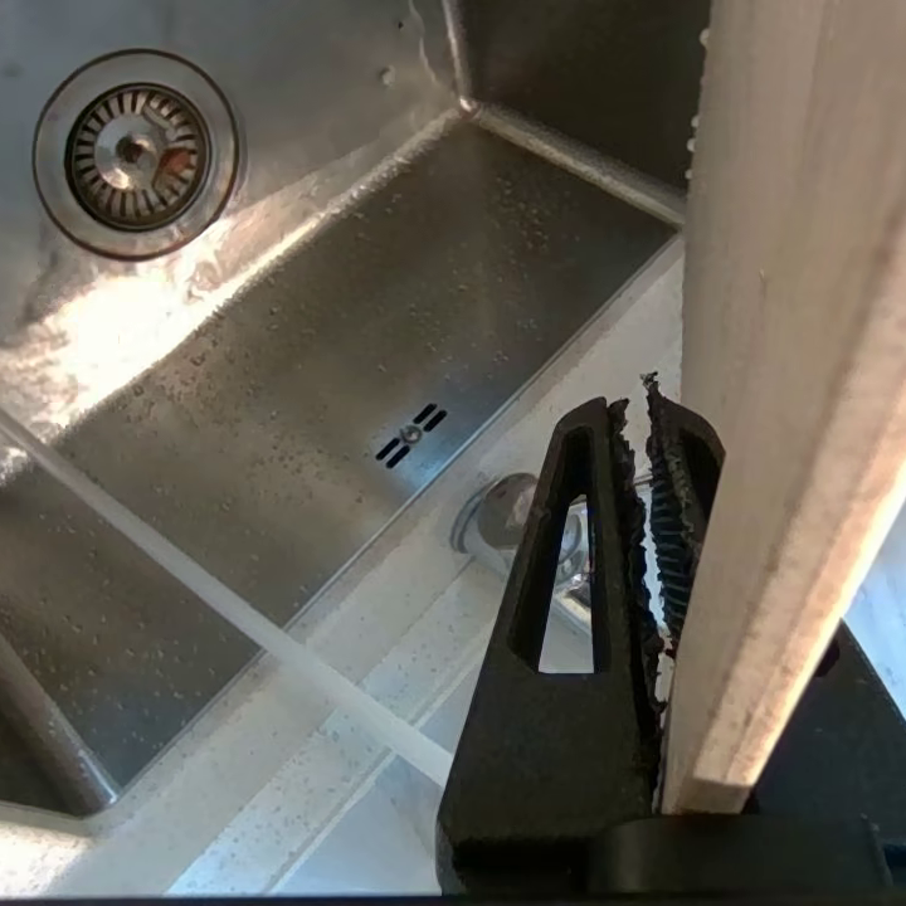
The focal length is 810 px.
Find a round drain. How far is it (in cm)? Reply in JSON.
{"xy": [139, 127], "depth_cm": 44.3}
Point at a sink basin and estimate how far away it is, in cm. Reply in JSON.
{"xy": [262, 373], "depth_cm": 51.5}
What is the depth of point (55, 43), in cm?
38.9
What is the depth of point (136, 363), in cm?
51.1
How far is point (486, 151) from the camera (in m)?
0.605
